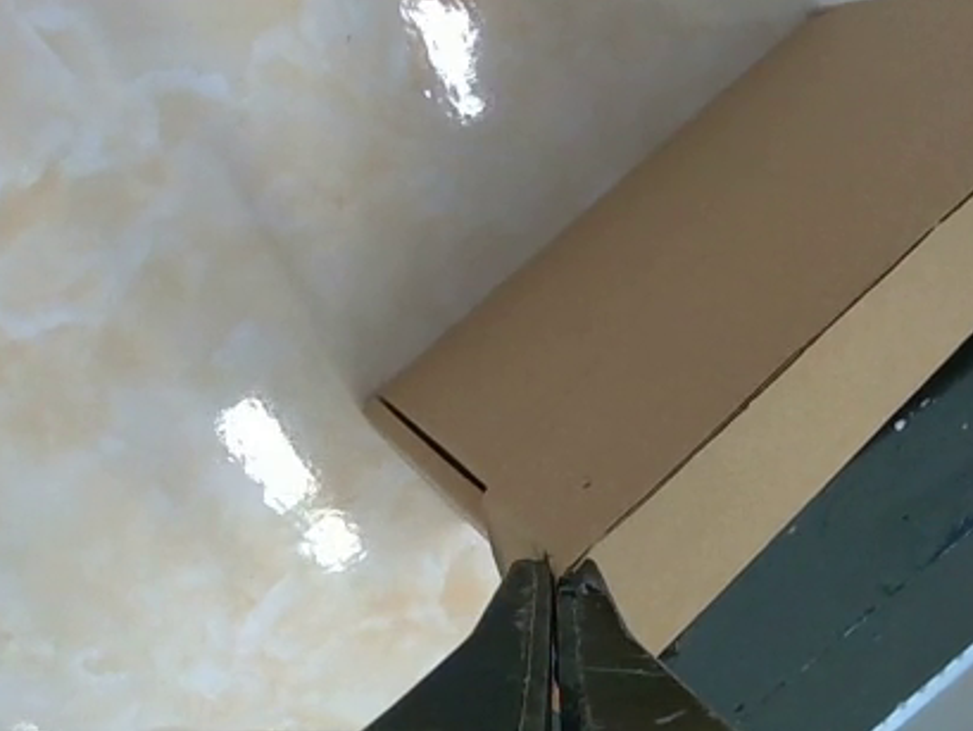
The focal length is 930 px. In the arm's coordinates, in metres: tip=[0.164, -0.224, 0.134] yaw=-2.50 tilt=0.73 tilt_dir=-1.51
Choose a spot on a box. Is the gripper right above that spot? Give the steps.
Box: at (653, 394)
Spot straight below the gripper: (461, 501)
Error right in the image ≈ 0.026 m
Error up in the image ≈ 0.025 m
Image right, in the arm's axes = (cos(yaw), sin(yaw)) = (cos(-2.50), sin(-2.50)) = (-0.801, -0.598)
Image up, in the arm's axes = (-sin(yaw), cos(yaw)) = (0.598, -0.801)
Move = error right × image right + error up × image up = 0.026 × (-0.801, -0.598) + 0.025 × (0.598, -0.801) = (-0.006, -0.036) m
New position = tip + move = (0.164, -0.224) + (-0.006, -0.036) = (0.158, -0.260) m
Distance to move = √((-0.006)² + (-0.036)²) = 0.036 m
Lined up (within 0.02 m)? 0.036 ≥ 0.02, so no
